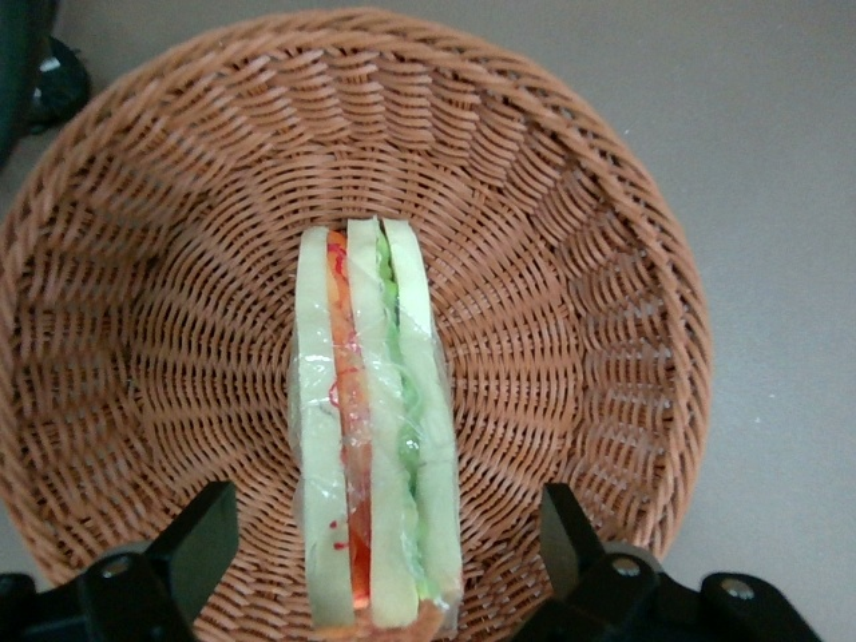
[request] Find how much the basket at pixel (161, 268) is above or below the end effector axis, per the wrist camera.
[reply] Around 6.6 cm up, I think.
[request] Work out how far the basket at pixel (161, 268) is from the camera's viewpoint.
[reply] About 24.4 cm from the camera.
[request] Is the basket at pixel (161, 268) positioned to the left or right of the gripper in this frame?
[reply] I'm going with left.
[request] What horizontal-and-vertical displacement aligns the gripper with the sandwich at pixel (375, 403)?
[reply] You'd go 0.6 cm left and 2.7 cm up.
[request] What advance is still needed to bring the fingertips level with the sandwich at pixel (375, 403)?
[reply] That'd be 0.7 cm.
